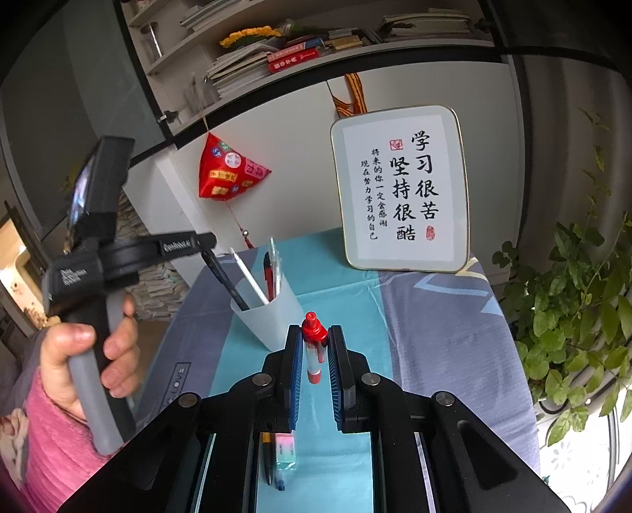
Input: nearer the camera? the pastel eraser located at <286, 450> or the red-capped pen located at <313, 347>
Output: red-capped pen
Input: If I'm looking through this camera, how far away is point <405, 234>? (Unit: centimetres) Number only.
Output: 33.3
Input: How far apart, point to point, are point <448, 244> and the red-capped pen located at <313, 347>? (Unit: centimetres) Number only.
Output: 27.4
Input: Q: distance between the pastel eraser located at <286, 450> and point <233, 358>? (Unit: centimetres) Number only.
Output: 16.7
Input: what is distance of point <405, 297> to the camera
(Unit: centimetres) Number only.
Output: 31.6
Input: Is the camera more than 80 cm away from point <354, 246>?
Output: no
